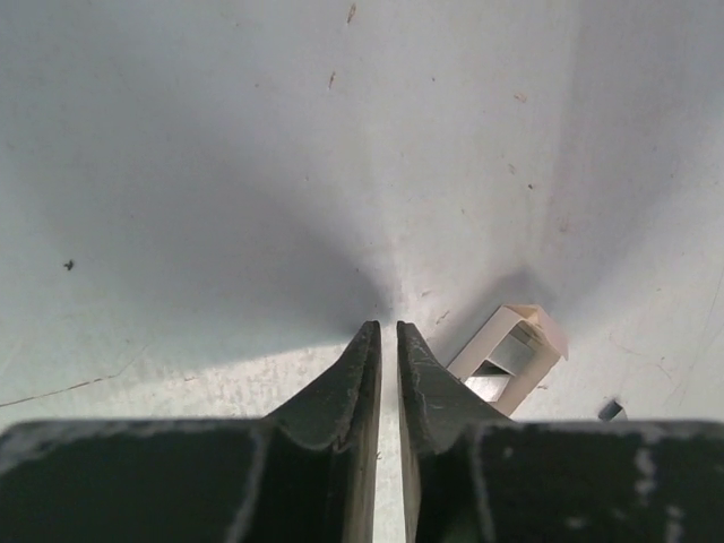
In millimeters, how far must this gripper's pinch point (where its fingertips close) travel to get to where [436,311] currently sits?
21

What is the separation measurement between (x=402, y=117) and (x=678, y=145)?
122mm

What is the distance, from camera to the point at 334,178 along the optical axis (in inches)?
4.95

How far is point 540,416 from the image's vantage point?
0.719 ft

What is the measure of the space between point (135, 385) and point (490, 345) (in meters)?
0.111

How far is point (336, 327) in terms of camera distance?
0.147m

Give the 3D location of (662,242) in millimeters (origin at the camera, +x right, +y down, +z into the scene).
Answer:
(130, -12, 201)

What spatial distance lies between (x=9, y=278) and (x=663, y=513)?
0.395ft

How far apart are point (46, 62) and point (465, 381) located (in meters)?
0.147

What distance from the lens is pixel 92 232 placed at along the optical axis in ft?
0.354

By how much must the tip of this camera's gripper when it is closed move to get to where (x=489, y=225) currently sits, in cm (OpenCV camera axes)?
(3.3, -3.3, 0.6)

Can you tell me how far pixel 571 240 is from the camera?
0.575 ft

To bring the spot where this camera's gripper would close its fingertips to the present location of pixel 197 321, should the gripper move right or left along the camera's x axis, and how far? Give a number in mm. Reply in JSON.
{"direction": "left", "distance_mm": 50}

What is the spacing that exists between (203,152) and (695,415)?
33.9cm

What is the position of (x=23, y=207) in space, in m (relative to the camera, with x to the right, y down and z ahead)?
(-0.067, -0.013, 0.101)

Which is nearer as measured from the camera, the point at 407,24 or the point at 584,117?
the point at 407,24

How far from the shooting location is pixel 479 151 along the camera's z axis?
0.141 metres

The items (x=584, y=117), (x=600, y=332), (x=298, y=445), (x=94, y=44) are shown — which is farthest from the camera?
(x=600, y=332)

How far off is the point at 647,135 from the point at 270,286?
143mm

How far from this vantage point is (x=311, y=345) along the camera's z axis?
0.478ft

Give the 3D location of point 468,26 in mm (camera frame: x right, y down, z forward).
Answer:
(28, -63, 123)

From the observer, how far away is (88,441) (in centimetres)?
3.4

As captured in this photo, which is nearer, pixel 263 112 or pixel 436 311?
pixel 263 112

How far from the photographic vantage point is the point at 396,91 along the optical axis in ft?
0.402

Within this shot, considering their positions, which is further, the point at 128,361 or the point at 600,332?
the point at 600,332

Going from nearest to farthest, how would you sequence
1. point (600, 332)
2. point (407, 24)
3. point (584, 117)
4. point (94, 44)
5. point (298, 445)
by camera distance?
point (298, 445) < point (94, 44) < point (407, 24) < point (584, 117) < point (600, 332)

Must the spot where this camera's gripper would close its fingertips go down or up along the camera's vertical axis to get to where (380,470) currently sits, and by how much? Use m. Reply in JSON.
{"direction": "down", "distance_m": 0.057}
